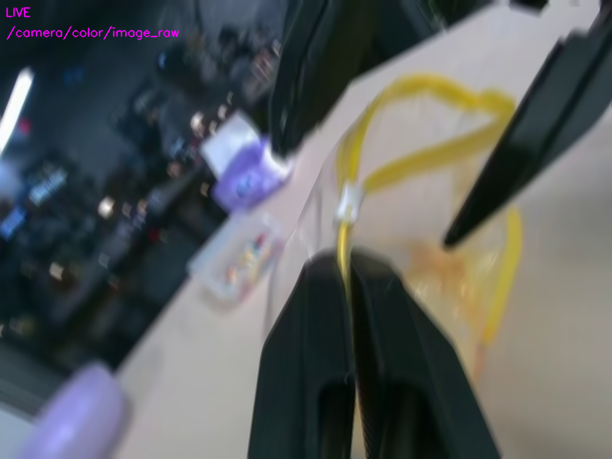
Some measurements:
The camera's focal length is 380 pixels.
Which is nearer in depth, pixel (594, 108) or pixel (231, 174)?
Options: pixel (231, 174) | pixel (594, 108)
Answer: pixel (594, 108)
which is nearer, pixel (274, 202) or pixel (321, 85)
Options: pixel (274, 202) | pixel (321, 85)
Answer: pixel (321, 85)
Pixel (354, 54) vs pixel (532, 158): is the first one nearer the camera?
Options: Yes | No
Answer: No
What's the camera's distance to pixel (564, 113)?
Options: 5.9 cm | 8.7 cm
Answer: 8.7 cm
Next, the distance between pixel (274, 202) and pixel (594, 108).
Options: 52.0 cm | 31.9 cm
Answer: 52.0 cm
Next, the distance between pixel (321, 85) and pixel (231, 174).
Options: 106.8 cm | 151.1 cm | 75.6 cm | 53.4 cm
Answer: 53.4 cm
